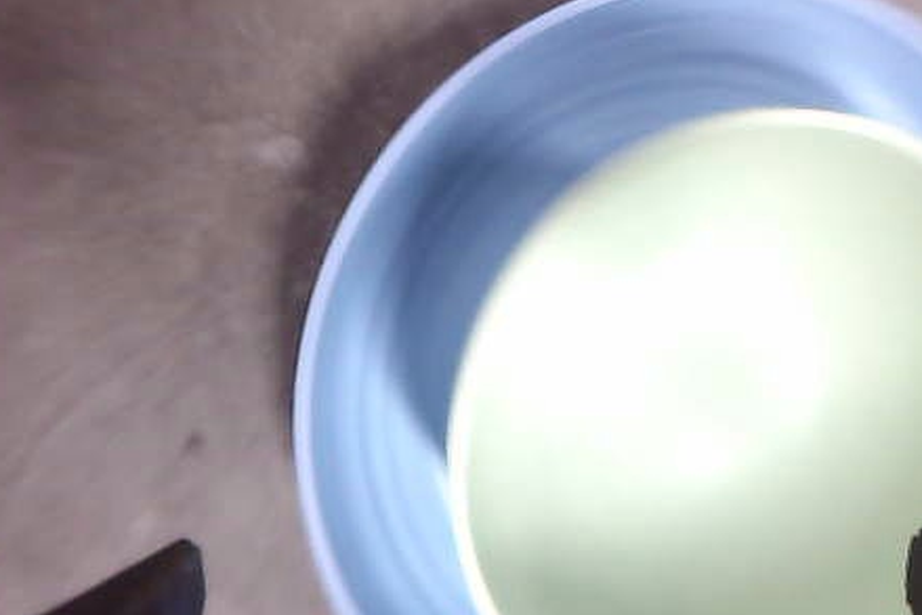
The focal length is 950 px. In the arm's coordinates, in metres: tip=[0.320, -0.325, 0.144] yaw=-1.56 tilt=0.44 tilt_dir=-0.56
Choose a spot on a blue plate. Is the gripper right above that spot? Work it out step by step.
Blue plate: at (639, 57)
Going straight down, the gripper lands at: (480, 484)
Offset right in the image ≈ 0.044 m
Offset up in the image ≈ 0.097 m
Image right, in the arm's axes = (cos(yaw), sin(yaw)) = (cos(-1.56), sin(-1.56)) = (0.011, -1.000)
Image up, in the arm's axes = (-sin(yaw), cos(yaw)) = (1.000, 0.011)
Move = offset right * image right + offset up * image up = 0.044 * (0.011, -1.000) + 0.097 * (1.000, 0.011) = (0.097, -0.043) m
Target = tip + move = (0.320, -0.325) + (0.097, -0.043) = (0.417, -0.368) m
Distance to move = sqrt(0.097^2 + (-0.043)^2) = 0.106 m
Lined up (within 0.02 m)? 0.106 >= 0.02, so no
